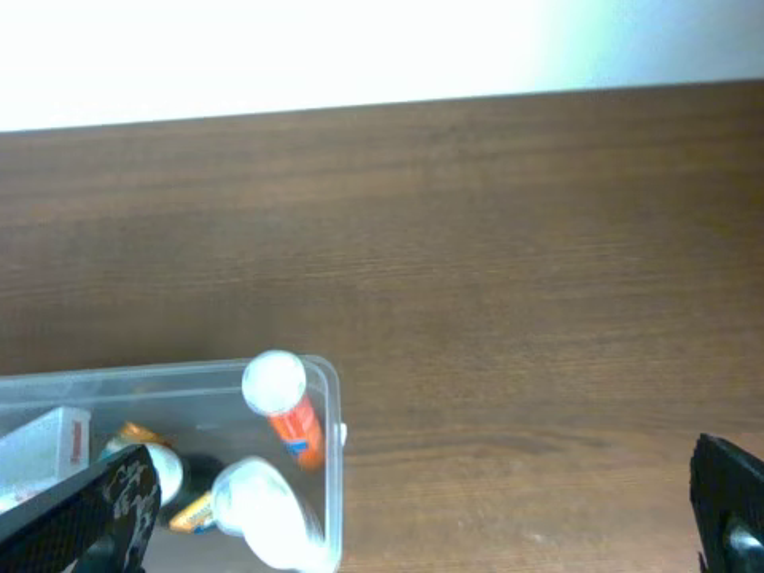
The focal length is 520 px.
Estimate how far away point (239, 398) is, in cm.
37.2
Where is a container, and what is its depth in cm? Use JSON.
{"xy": [179, 398], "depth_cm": 36.3}
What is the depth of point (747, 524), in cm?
7.5
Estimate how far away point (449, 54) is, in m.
0.568
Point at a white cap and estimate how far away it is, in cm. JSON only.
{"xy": [274, 371], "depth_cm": 28.4}
